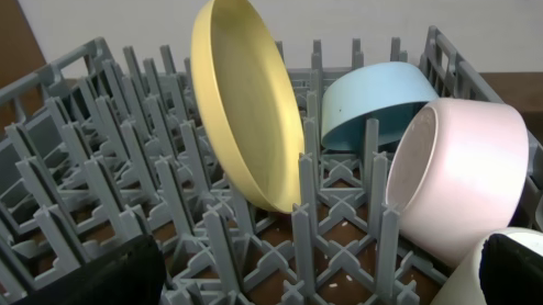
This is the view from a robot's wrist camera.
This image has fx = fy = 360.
Q1. Estimate the distance between the camera and the yellow plate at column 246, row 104. I need it in cm. Format: JSON
A1. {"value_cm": 31.7}

Q2. How far should you strafe to line up with the light-blue bowl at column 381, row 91 in cm? Format: JSON Use signs: + is right.
A2. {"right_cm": 5.4}

Q3. Along the approach vector, what's the offset from the TCP to the light-blue bowl in cm? Format: JSON
A3. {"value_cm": 21.1}

Q4. Looking at this frame, should the TCP go left to align with the yellow plate? Format: JSON
A4. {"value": true}

